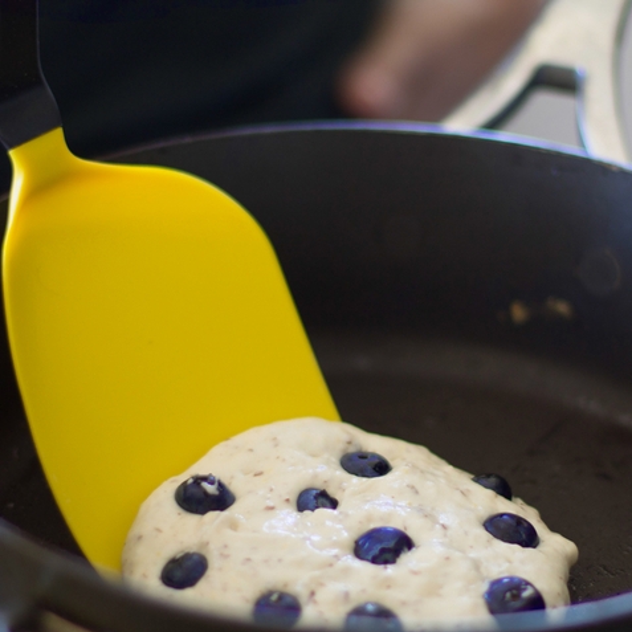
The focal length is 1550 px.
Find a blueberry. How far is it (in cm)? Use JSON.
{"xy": [203, 494], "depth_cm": 38.5}
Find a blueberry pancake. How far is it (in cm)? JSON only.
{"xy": [345, 534], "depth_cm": 37.2}
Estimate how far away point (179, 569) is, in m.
0.368
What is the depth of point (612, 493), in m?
0.426
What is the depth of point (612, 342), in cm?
45.8
